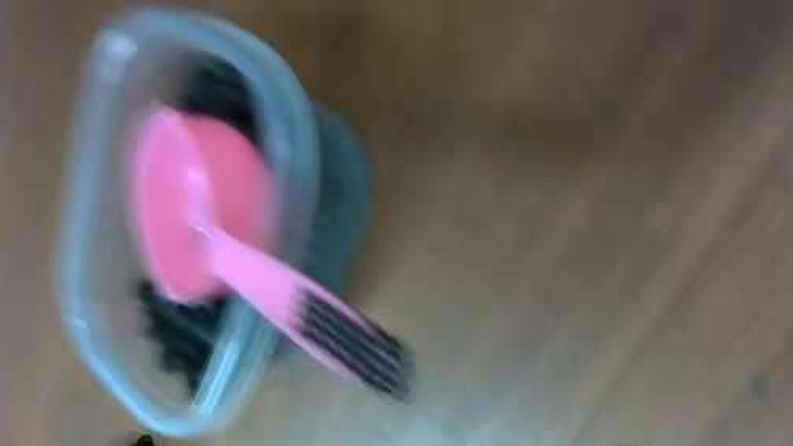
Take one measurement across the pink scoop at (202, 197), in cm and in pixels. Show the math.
Actual size ≈ 7.0 cm
Opposite edges: (202, 117), (202, 299)
Size in pixels = 299 - 117 = 182 px
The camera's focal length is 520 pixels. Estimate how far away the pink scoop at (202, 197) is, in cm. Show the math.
Distance = focal length · actual size / size in pixels = 520 · 7.0 / 182 = 20.0 cm
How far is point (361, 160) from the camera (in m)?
0.233
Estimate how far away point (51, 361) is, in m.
0.420
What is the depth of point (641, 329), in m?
0.178
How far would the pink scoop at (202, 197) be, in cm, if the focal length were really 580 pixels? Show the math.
Distance = focal length · actual size / size in pixels = 580 · 7.0 / 182 = 22.3 cm
